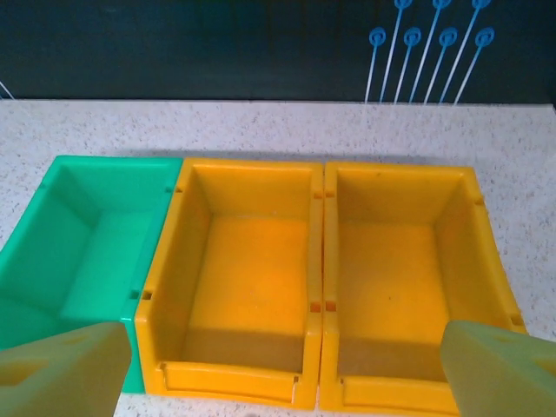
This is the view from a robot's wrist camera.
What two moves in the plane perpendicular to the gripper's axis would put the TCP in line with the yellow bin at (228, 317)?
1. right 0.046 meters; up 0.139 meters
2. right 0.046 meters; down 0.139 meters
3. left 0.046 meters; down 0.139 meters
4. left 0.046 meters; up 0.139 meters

3.

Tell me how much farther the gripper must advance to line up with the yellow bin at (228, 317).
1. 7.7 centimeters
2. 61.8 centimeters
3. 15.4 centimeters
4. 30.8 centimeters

3.

